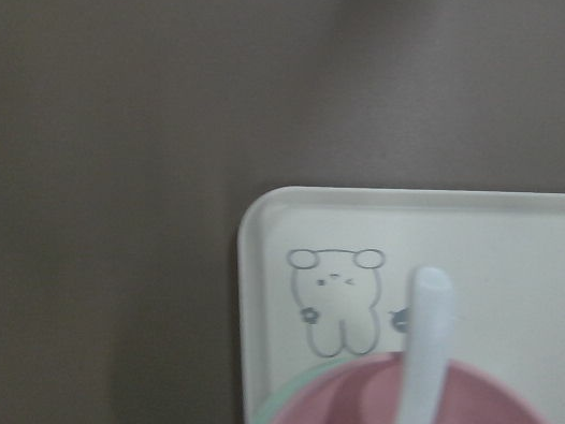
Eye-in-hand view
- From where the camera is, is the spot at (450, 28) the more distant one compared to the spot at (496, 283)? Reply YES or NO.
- YES
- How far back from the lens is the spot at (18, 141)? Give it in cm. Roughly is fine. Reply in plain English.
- That's 29 cm.
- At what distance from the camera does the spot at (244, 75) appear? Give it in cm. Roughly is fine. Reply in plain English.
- Looks like 33 cm.
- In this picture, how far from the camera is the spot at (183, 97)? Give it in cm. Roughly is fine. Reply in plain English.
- 32 cm or so.
